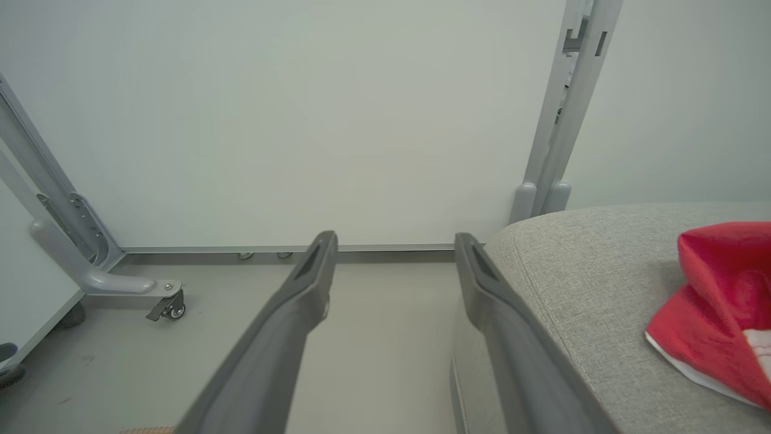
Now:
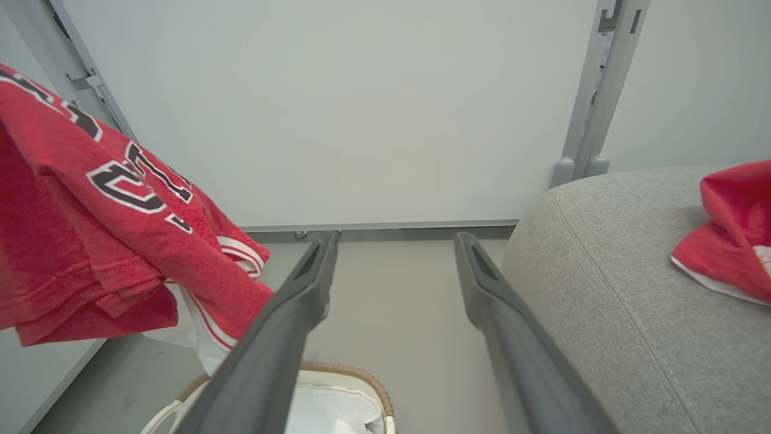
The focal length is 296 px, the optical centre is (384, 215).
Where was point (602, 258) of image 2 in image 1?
[565, 326]
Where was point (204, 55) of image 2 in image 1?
[122, 53]
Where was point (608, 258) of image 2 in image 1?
[572, 327]
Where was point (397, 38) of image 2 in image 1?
[347, 46]
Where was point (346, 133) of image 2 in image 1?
[291, 148]
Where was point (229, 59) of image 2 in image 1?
[152, 58]
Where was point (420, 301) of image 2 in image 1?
[372, 335]
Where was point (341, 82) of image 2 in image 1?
[284, 91]
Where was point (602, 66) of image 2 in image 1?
[567, 86]
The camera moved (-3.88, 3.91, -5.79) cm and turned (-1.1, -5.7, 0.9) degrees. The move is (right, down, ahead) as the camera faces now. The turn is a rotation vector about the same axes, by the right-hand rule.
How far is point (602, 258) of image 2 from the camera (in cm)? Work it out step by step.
Same point in image 1: (565, 326)
Lens distortion: small
Without the rotation = (565, 326) rotated by (1.1, 5.7, -0.9) degrees = (609, 324)
Parallax in y = 324 - 258 = 66 px
Pixels from centre = 324 - 215 = 109 px
Depth = (focal length * move down - pixels from centre * move ahead) / parallax = (296 * 3.91 - 109 * (-5.79)) / 66 = (1157.36 - (-631.11)) / 66 = 1788.47 / 66 = 27.1 cm
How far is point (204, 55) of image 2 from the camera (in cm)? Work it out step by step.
Same point in image 1: (122, 53)
Lens distortion: too large to triangulate
Depth ~ 55.3 cm
